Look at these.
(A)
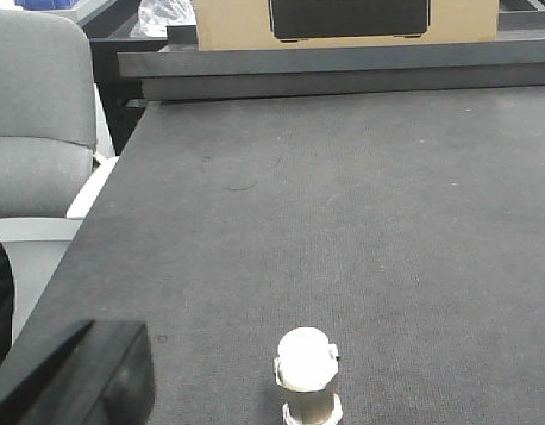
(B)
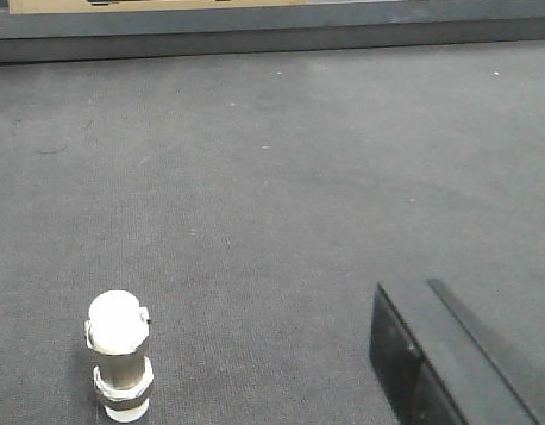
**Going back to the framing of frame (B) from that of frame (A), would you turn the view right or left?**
right

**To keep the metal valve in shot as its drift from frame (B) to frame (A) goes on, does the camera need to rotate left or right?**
right

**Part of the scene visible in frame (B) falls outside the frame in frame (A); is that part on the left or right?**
right

